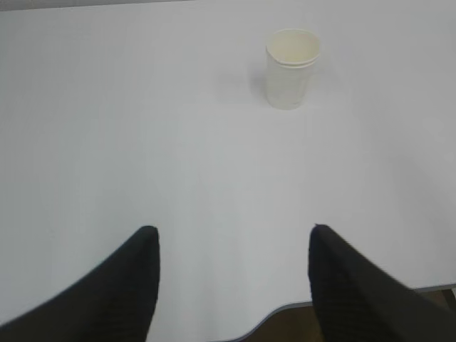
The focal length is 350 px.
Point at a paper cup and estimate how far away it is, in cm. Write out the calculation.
Position in the image: (292, 49)
Opposite edges: (292, 108), (293, 29)
Apparent span = √((293 − 292)² + (108 − 29)²) = 79 px
Real span ≈ 10.3 cm
Distance from the camera = focal length × real span / apparent span = 350 × 10.3 / 79 = 45.6 cm
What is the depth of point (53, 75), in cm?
53.5
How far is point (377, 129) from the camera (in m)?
0.467
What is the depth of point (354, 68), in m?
0.542
